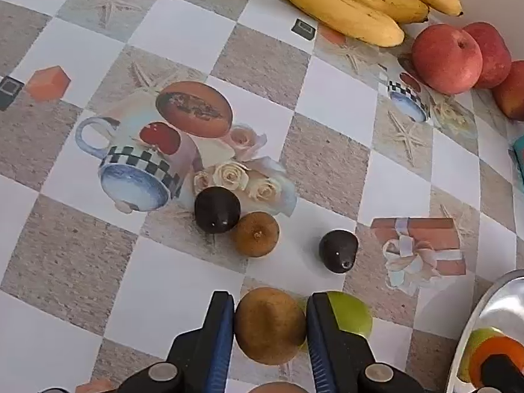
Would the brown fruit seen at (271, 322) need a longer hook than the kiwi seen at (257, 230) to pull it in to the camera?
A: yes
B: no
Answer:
B
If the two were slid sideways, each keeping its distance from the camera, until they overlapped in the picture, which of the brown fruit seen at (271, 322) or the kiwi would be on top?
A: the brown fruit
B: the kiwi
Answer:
A
